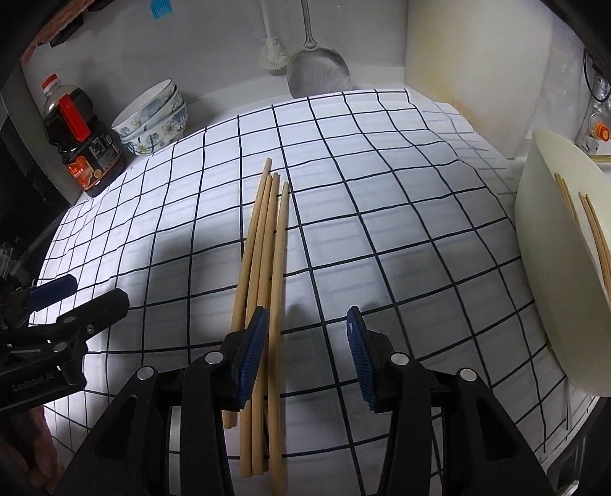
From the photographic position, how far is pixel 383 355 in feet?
0.259

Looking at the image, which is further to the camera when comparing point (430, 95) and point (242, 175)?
point (430, 95)

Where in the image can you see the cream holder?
(554, 244)

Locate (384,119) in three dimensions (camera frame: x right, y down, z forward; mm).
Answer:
(98, -176, 246)

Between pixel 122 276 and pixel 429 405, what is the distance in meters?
0.254

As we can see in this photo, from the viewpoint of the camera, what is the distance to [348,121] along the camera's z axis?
248mm

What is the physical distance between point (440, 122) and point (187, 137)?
34.8 centimetres

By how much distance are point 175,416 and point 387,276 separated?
176 millimetres

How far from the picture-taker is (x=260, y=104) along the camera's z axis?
33.0 cm

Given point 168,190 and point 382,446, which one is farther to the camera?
point 168,190

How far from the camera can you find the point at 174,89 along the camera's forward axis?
232mm

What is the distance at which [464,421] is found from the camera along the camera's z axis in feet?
0.143

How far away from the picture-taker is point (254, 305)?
0.149 m

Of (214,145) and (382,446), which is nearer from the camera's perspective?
(382,446)

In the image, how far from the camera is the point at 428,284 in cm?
14.4

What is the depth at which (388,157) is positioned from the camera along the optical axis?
0.694 feet

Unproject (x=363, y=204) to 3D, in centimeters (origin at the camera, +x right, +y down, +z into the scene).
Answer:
(4.6, -4.5, 18.5)

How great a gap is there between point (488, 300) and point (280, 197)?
18.7cm
